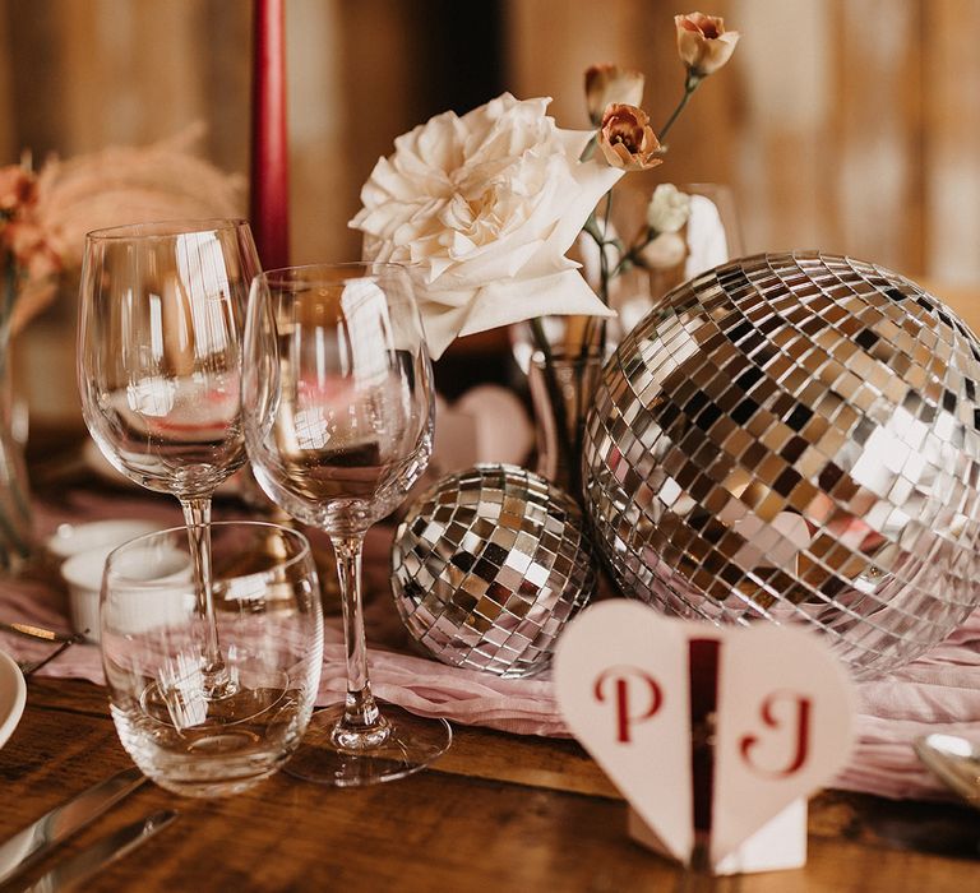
Query: From this vantage point, how far off is the white rose located at (485, 216)?
Result: 73.2 cm
Query: What's the 3D distance the white rose located at (485, 216) to the bud vase located at (562, 413)?
Result: 13.0 cm
Query: So how far away from us is the stemmed wine glass located at (342, 466) in this picture?
Result: 69.7 cm
Query: Tell me the distance from the camera to the bud vase located at (562, 413).
Result: 82.9 cm
Query: What's the z-distance of the small disco ball located at (491, 569) from the camera?
Result: 74.4 cm
Query: dist the stemmed wine glass located at (342, 466) to the heart shaped place card located at (707, 730)?
Result: 17.8 cm
Query: From where this photo was taken, how far away is the heart shaped place card?
Result: 62.6 cm
Query: Which is nearest the camera out of pixel (41, 604) and pixel (282, 623)?
Result: Pixel (282, 623)
